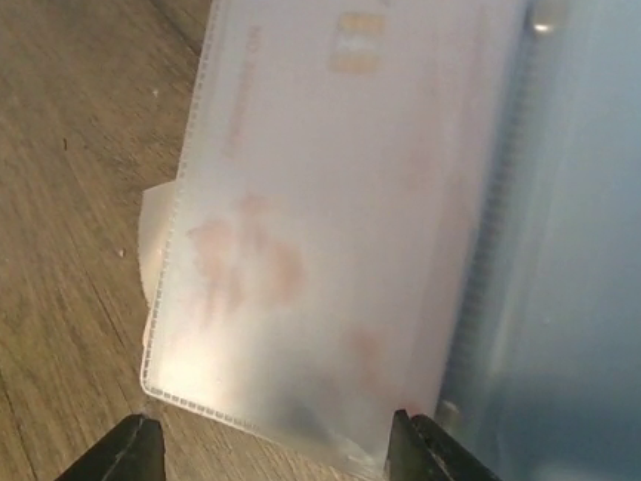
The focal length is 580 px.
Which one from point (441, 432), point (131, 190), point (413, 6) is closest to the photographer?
point (441, 432)

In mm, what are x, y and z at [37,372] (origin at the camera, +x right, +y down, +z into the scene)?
(-94, 44, 185)

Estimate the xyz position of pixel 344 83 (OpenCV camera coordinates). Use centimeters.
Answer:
(0.4, -3.0, 11.0)

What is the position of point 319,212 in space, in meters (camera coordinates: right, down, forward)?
(0.000, -0.005, 0.109)

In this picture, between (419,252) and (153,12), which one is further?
(153,12)

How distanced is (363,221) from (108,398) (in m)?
0.102

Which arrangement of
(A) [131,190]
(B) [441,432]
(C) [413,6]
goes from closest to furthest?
(B) [441,432] < (C) [413,6] < (A) [131,190]

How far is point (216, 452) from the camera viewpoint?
0.139 metres

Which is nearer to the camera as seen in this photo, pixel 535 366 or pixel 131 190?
pixel 535 366

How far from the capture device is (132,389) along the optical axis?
0.158 metres

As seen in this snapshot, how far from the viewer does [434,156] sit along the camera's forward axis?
0.104 m

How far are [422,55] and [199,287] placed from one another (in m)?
0.062

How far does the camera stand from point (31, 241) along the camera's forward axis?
0.195 m

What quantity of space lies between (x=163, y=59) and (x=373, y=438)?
12.2cm

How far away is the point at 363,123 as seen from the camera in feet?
0.353

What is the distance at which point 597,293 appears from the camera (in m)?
0.093

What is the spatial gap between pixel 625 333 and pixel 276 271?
5.9cm

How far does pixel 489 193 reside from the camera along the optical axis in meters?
0.102

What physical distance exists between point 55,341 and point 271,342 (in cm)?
10.5

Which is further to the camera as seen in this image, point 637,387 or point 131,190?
point 131,190

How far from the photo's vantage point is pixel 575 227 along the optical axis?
0.312 feet

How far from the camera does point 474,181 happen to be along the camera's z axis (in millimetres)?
102

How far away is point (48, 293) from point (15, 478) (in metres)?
0.064
